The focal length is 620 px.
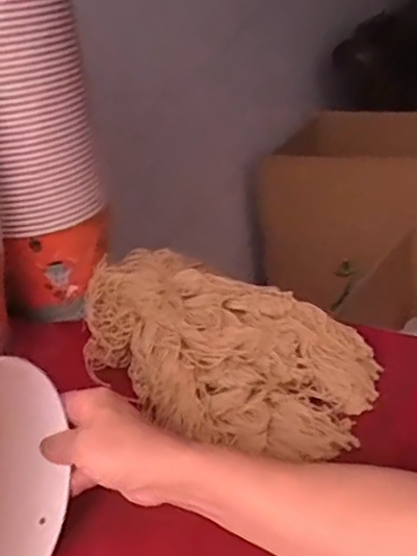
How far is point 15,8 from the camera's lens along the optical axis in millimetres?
616

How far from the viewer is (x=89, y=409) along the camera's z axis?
18.97 inches

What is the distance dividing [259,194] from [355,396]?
128.1cm

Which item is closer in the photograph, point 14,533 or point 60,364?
point 14,533

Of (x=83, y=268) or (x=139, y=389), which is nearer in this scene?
(x=139, y=389)

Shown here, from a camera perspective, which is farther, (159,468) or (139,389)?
(139,389)

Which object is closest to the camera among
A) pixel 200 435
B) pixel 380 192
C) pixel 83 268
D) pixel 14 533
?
pixel 14 533

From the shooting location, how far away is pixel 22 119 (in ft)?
2.192

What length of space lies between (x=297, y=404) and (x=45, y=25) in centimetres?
46.1

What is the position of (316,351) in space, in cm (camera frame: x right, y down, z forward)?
(10.8, 7.2, 63.3)

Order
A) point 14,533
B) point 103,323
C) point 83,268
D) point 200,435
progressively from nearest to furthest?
point 14,533
point 200,435
point 103,323
point 83,268

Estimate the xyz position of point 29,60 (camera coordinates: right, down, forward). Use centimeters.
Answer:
(-19.1, -23.1, 64.8)

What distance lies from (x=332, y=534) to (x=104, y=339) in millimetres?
350

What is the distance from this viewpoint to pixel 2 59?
63.7 cm

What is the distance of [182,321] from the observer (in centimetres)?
63.6

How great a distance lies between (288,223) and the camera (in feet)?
6.292

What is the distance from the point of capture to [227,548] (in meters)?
0.454

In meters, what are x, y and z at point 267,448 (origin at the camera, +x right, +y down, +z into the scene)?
(0.051, 0.145, 0.551)

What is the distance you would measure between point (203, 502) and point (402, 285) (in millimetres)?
953

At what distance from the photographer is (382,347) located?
0.675m

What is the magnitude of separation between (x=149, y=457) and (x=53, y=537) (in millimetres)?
106

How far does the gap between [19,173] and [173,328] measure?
249mm

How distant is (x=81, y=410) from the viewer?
494 millimetres
